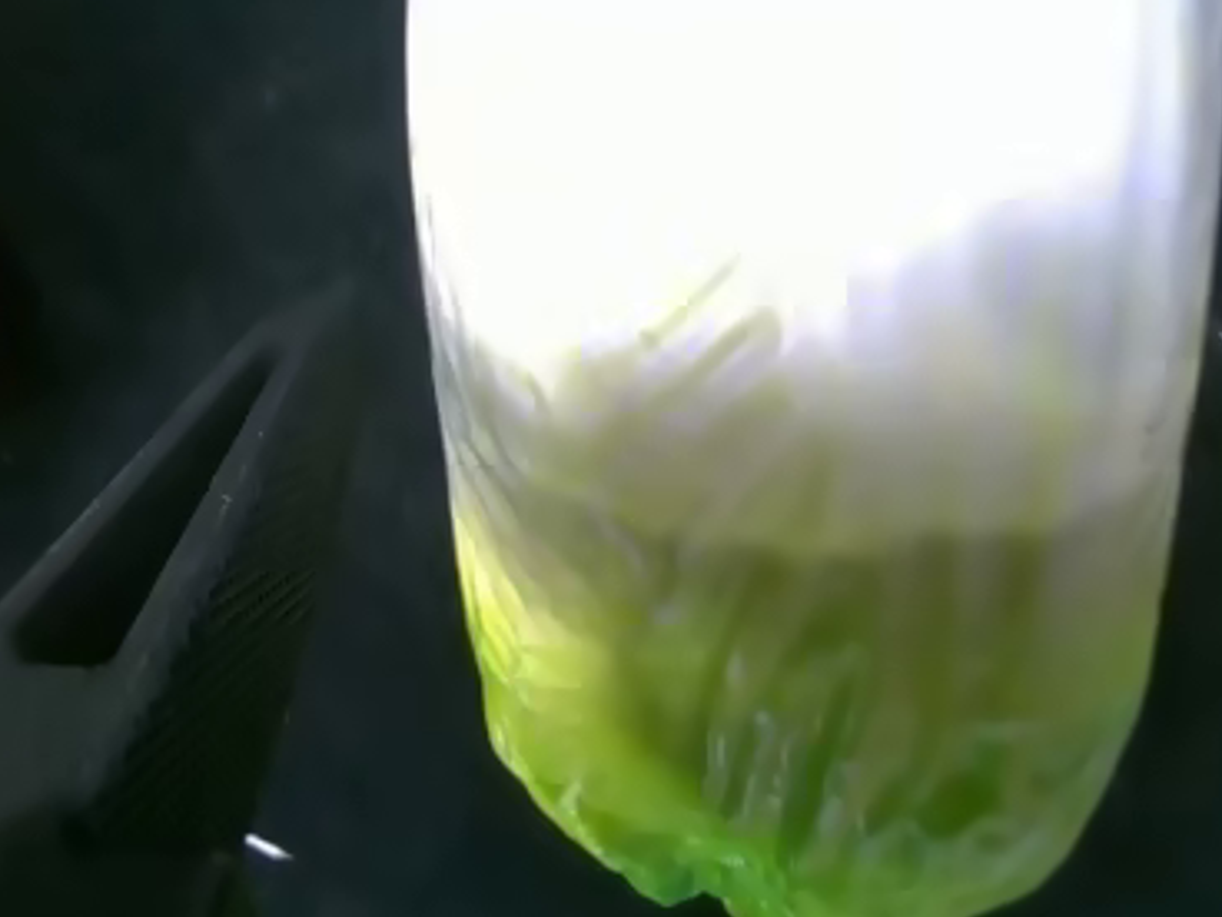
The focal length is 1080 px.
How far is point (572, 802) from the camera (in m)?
0.11
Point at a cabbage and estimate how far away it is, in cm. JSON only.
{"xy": [815, 18], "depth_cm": 8.7}
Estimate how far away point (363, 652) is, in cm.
18.5
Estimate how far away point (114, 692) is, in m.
0.08
